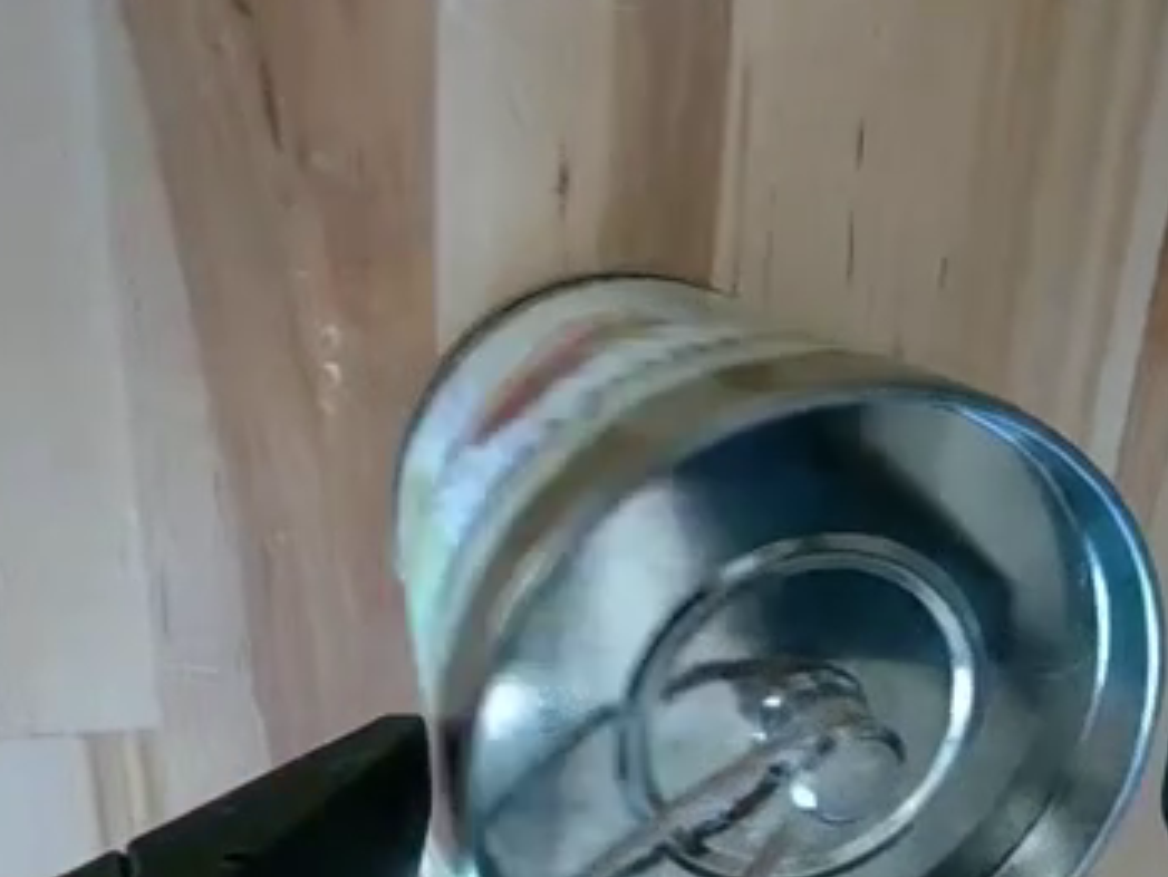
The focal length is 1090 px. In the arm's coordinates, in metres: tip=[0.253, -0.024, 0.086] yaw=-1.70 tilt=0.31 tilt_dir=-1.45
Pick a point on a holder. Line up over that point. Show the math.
Holder: at (784, 744)
Spot straight below the gripper: (789, 772)
Gap right in the image ≈ -0.001 m
Gap up in the image ≈ 0.004 m
Image right, in the arm's axes = (cos(yaw), sin(yaw)) = (cos(-1.70), sin(-1.70)) = (-0.129, -0.992)
Image up, in the arm's axes = (-sin(yaw), cos(yaw)) = (0.992, -0.129)
Move = gap right · image right + gap up · image up = -0.001 · (-0.129, -0.992) + 0.004 · (0.992, -0.129) = (0.004, 0.000) m
Goal = tip + move = (0.253, -0.024) + (0.004, 0.000) = (0.257, -0.024) m
Distance to move = √(0.004² + 0.000²) = 0.004 m
Lined up to begin with (within 0.02 m)? 0.004 < 0.02, so yes
